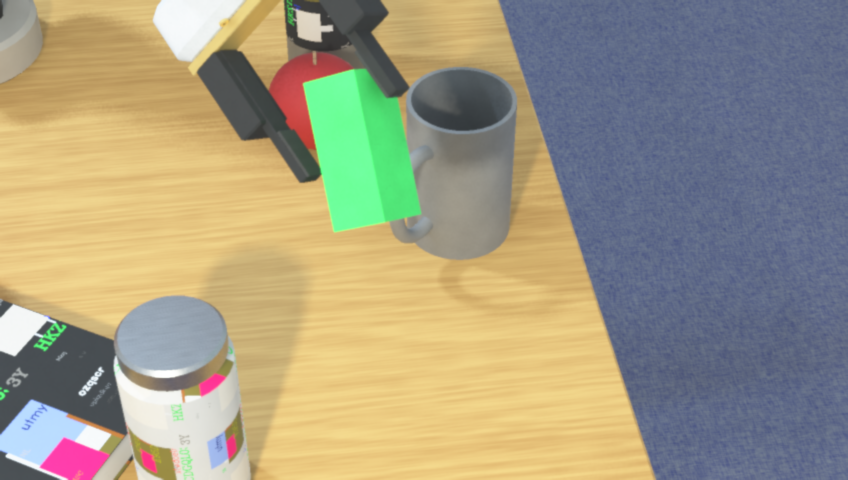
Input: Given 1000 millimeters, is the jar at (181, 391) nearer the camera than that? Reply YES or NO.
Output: YES
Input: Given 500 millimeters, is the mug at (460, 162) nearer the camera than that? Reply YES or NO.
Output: NO
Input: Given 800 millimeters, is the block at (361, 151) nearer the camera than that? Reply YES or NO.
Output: YES
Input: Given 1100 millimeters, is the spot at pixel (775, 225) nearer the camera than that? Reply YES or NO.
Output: NO
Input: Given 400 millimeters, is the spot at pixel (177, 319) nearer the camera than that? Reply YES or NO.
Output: NO
